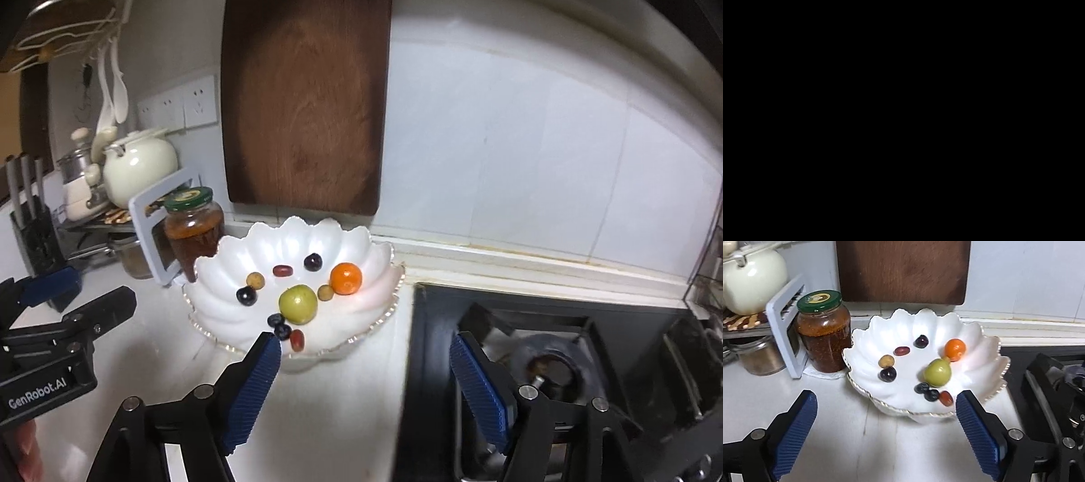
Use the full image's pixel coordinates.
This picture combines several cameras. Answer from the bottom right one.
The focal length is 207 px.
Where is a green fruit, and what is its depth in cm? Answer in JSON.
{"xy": [937, 372], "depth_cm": 32.5}
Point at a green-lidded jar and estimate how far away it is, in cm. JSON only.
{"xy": [824, 332], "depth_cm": 33.9}
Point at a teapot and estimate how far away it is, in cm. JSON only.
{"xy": [751, 280], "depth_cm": 30.7}
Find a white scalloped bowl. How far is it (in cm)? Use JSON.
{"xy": [986, 364], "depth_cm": 35.4}
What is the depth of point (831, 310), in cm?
34.0
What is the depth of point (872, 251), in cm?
38.4
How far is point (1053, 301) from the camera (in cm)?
42.0
